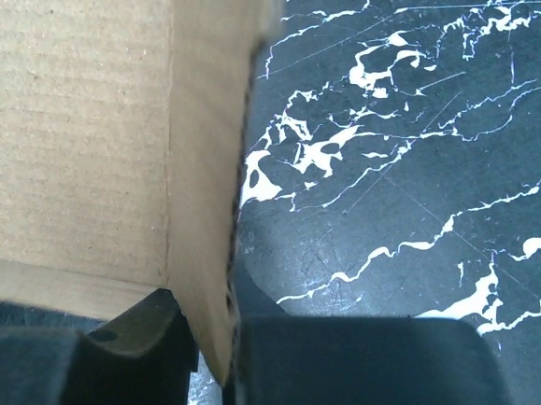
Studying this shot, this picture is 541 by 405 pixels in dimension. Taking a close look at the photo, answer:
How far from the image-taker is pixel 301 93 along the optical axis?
0.226 m

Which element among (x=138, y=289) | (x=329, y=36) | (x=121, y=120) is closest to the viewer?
(x=121, y=120)

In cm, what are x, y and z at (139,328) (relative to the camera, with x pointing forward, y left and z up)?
(7.5, 2.5, -2.4)

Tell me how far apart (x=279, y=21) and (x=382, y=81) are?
68mm

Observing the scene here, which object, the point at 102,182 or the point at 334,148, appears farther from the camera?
the point at 334,148

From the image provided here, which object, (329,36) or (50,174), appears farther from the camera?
(329,36)

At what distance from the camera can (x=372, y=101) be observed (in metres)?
0.224

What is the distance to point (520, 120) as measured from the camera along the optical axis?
21.8 cm

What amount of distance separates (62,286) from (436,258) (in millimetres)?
171

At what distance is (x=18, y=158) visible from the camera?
0.469ft

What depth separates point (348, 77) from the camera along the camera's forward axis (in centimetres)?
22.8

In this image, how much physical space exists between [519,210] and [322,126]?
0.103 metres

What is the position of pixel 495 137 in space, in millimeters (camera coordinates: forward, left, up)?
(216, -113, 33)

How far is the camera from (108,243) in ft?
0.499

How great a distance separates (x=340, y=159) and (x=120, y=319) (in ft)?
0.516

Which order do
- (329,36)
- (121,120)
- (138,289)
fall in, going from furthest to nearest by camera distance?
(329,36) > (138,289) > (121,120)

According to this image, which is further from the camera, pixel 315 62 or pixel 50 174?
pixel 315 62

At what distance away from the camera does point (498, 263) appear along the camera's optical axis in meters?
0.200

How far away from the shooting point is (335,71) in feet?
0.751

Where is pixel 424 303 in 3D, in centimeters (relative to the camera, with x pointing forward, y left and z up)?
(19.6, -7.2, -4.8)

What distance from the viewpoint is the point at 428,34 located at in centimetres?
23.3

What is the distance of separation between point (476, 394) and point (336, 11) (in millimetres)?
243

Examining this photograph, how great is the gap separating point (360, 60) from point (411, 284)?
0.404 feet
